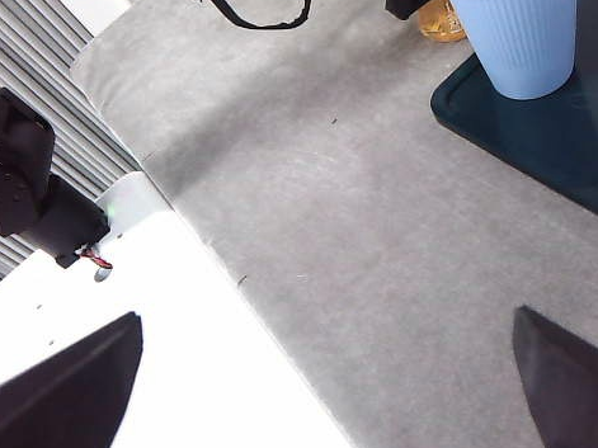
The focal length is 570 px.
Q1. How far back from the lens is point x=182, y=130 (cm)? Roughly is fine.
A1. 59 centimetres

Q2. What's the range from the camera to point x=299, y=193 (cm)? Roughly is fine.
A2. 46 centimetres

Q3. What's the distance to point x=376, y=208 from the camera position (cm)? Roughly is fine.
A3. 41 centimetres

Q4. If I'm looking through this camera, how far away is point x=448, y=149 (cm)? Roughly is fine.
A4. 41 centimetres

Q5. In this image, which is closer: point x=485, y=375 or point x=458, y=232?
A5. Point x=485, y=375

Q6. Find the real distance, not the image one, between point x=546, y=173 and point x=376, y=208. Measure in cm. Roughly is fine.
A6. 12 centimetres

